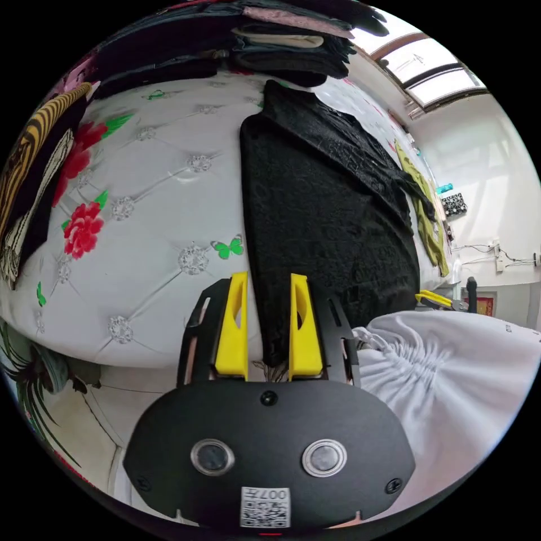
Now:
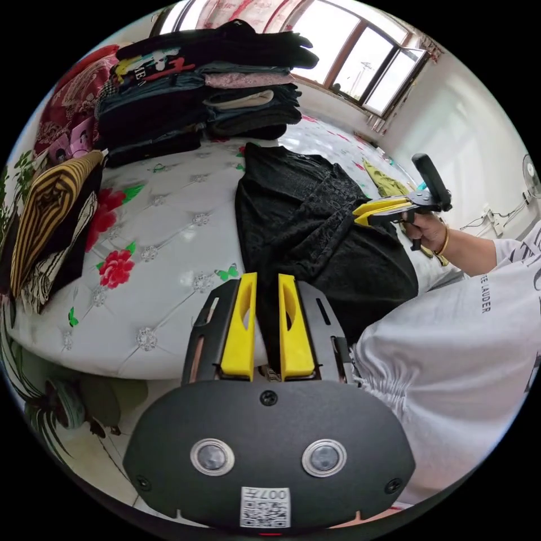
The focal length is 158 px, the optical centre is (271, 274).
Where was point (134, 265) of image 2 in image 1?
[103, 225]
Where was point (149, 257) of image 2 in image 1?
[123, 214]
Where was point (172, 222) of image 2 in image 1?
[160, 163]
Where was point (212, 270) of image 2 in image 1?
[208, 241]
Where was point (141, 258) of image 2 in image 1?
[112, 215]
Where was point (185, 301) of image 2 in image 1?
[168, 284]
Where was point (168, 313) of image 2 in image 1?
[146, 298]
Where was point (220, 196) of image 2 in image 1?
[231, 135]
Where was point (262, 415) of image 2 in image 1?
on the gripper
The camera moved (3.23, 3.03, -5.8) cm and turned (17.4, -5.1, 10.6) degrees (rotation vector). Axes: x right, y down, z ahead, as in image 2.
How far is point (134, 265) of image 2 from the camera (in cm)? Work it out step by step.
In image 1: (103, 225)
Lens distortion: too large to triangulate
Depth by eye ≈ 18.5 cm
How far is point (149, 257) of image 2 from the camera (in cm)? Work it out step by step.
In image 1: (123, 214)
Lens distortion: too large to triangulate
Depth by eye ≈ 19.8 cm
